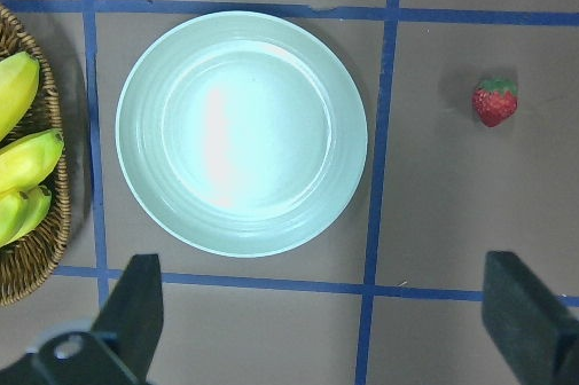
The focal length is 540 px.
Which is the smaller physical object here, the plate seen at (242, 133) or the strawberry seen at (494, 95)? The strawberry
Hey, the place where the strawberry seen at (494, 95) is: how would the plate seen at (242, 133) have to move to get there, in the camera's left/right, up/down and forward/back? 189 millimetres to the right, 28 millimetres up, 39 millimetres back
